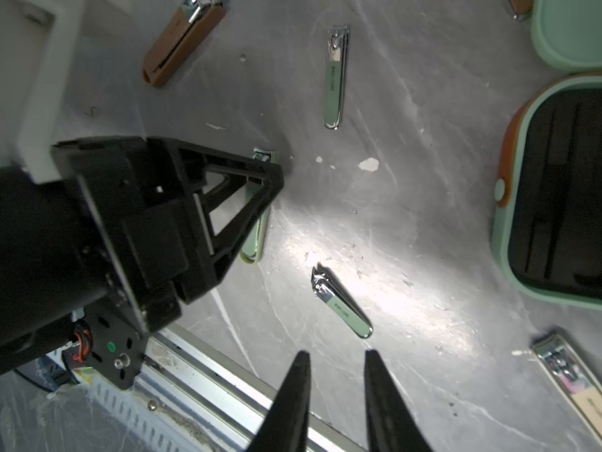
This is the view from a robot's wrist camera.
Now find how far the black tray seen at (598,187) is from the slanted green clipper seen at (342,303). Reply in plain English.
Approximately 0.158 m.
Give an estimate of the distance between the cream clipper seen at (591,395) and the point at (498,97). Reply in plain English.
Roughly 0.174 m in a straight line.
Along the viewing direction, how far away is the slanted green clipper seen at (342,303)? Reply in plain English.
The depth is 0.185 m.
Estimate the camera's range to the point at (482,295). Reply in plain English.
Maybe 0.151 m.
